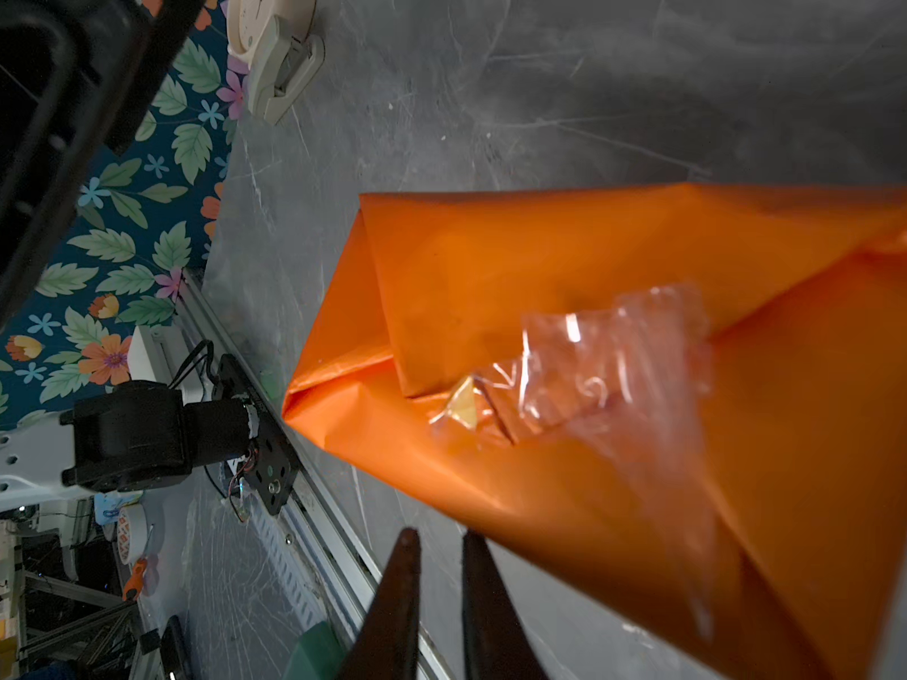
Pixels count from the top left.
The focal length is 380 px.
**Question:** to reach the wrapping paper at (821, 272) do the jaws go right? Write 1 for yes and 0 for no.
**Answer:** 1

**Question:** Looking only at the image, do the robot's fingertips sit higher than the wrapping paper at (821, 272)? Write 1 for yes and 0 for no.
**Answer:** 0

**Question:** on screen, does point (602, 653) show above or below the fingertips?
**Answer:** below

